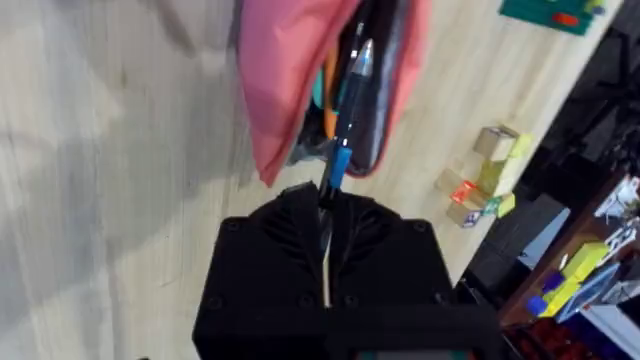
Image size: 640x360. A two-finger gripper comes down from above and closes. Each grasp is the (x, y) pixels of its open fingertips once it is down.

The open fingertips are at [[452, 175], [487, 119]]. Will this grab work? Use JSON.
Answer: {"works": false, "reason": "finger_hits_object"}

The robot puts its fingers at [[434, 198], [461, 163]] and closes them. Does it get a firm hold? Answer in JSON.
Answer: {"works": true}

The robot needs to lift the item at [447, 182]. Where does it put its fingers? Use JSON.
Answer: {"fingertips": [[433, 202], [464, 158]]}

